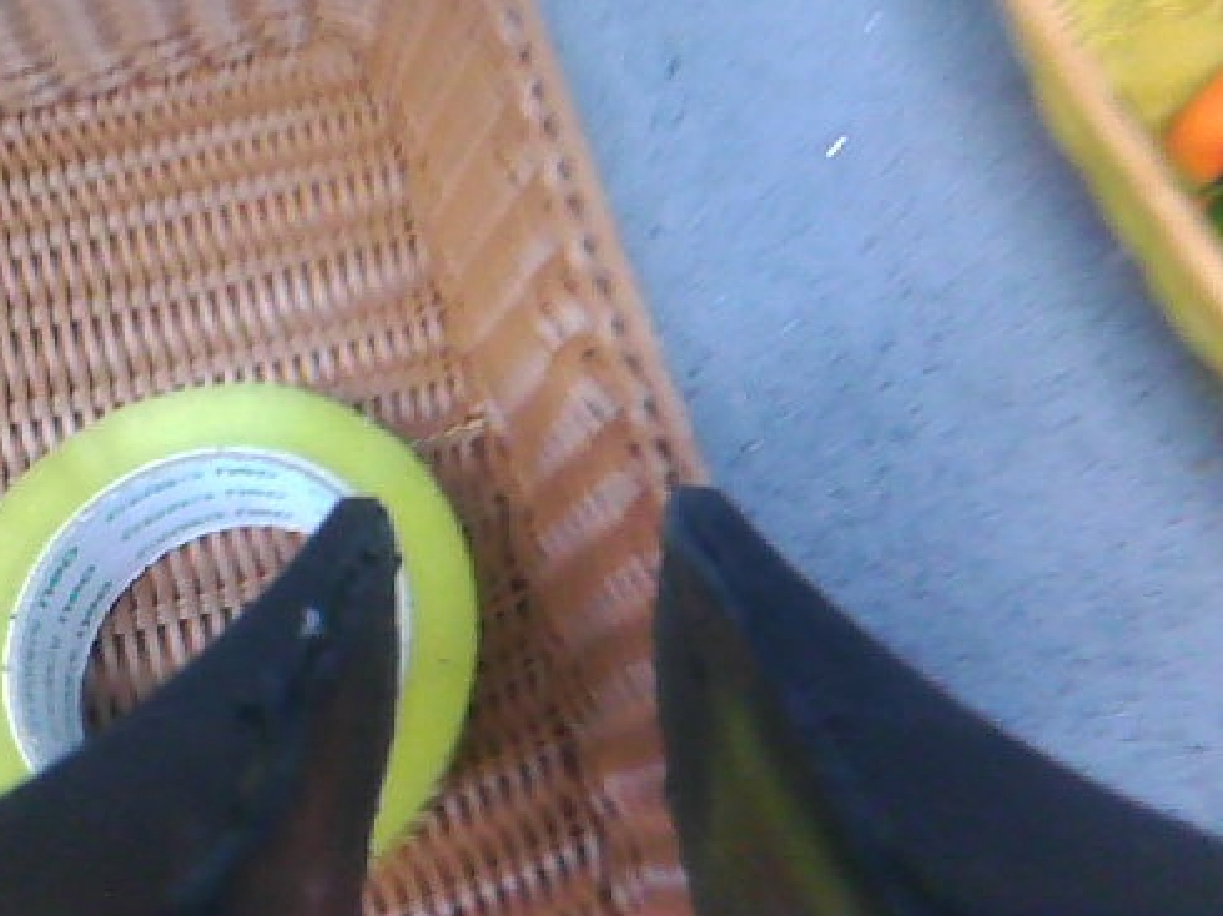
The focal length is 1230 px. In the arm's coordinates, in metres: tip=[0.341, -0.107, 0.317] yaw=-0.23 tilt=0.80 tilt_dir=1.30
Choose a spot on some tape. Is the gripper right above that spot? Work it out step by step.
Tape: pixel (203, 592)
Spot straight below the gripper: (455, 778)
Gap right in the image: about -0.063 m
Gap up in the image: about 0.040 m
Image right, in the arm's axes = (cos(yaw), sin(yaw)) = (cos(-0.23), sin(-0.23)) = (0.974, -0.228)
Image up, in the arm's axes = (-sin(yaw), cos(yaw)) = (0.228, 0.974)
Move = gap right * image right + gap up * image up = -0.063 * (0.974, -0.228) + 0.040 * (0.228, 0.974) = (-0.052, 0.053) m
New position = tip + move = (0.341, -0.107) + (-0.052, 0.053) = (0.289, -0.054) m
Length of the move = sqrt((-0.052)^2 + 0.053^2) = 0.074 m
Lined up (within 0.02 m)? 0.074 >= 0.02, so no
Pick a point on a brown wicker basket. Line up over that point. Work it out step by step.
Brown wicker basket: pixel (103, 116)
Spot straight below the gripper: (455, 778)
Gap right in the image: about -0.110 m
Gap up in the image: about 0.176 m
Image right, in the arm's axes = (cos(yaw), sin(yaw)) = (cos(-0.23), sin(-0.23)) = (0.974, -0.228)
Image up, in the arm's axes = (-sin(yaw), cos(yaw)) = (0.228, 0.974)
Move = gap right * image right + gap up * image up = -0.110 * (0.974, -0.228) + 0.176 * (0.228, 0.974) = (-0.067, 0.197) m
New position = tip + move = (0.341, -0.107) + (-0.067, 0.197) = (0.274, 0.090) m
Length of the move = sqrt((-0.067)^2 + 0.197^2) = 0.208 m
Lined up before the move (within 0.02 m)? 0.208 >= 0.02, so no
